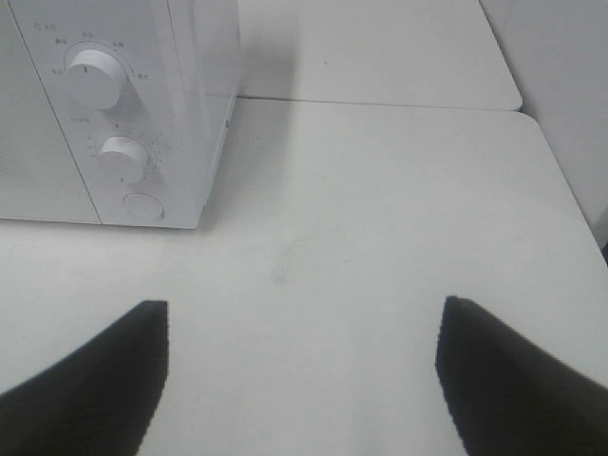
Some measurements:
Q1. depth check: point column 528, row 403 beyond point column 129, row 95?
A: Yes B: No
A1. B

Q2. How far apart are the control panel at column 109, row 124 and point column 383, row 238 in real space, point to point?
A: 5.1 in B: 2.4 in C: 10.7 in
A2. C

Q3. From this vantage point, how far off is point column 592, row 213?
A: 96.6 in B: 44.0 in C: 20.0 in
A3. C

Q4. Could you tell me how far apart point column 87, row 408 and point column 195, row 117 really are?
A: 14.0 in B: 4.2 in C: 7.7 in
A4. A

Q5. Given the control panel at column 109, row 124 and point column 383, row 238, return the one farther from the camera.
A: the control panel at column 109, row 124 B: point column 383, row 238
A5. B

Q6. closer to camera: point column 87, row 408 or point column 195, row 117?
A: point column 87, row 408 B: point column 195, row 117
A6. A

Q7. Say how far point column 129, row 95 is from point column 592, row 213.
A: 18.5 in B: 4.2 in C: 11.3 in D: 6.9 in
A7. A

